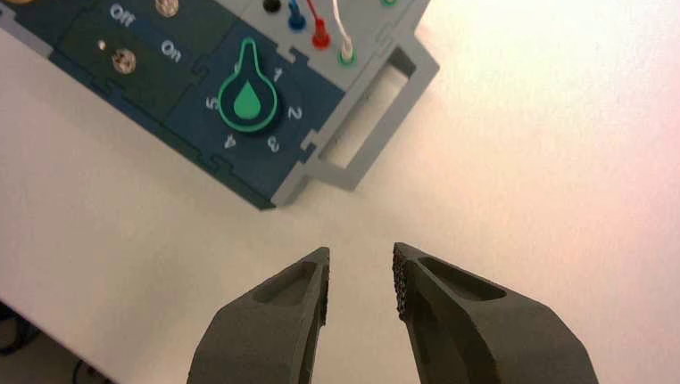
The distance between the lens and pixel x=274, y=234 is 36.8 cm.
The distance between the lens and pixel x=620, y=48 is 37.9 cm.
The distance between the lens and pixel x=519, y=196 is 37.4 cm.
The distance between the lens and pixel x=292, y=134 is 28.2 cm.
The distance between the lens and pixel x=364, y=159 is 28.4 cm.
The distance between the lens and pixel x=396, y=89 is 36.7 cm.
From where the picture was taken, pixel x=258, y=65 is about 26.4 cm away.
